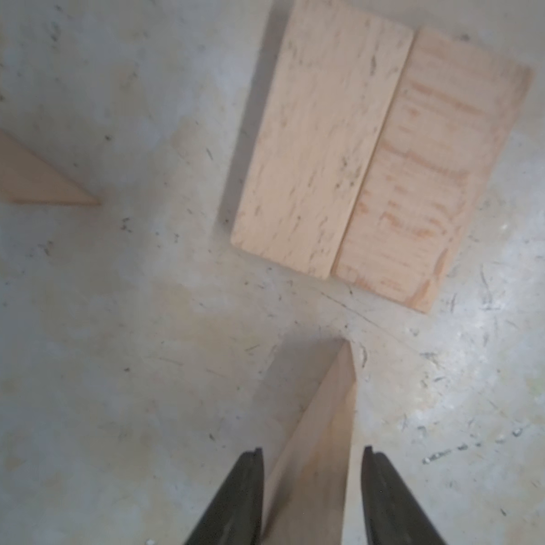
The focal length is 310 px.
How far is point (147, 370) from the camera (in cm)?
10.4
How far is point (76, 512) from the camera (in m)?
0.119
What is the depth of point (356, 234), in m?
0.079
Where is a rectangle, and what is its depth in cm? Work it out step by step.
Location: (461, 91)
Edge pixels: (374, 150), (483, 192)
Span in pixels = sqrt((483 - 374)^2 + (192 - 150)^2) = 117 px
Actual span: about 2.8 cm
Depth = focal length * actual span / span in pixels = 310 * 2.8 / 117 = 7.4 cm
